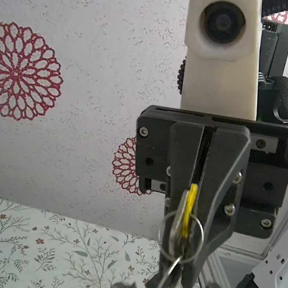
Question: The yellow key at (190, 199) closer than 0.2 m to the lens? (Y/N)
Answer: Y

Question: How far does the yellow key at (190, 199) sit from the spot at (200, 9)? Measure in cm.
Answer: Just about 8.3 cm.

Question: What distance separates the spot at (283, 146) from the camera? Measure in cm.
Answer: Estimated at 16.0 cm.

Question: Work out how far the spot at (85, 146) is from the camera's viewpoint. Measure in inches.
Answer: Close to 28.2 in.

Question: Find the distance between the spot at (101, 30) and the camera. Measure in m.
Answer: Close to 0.625 m.

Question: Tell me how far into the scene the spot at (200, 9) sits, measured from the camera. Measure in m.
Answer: Around 0.122 m.

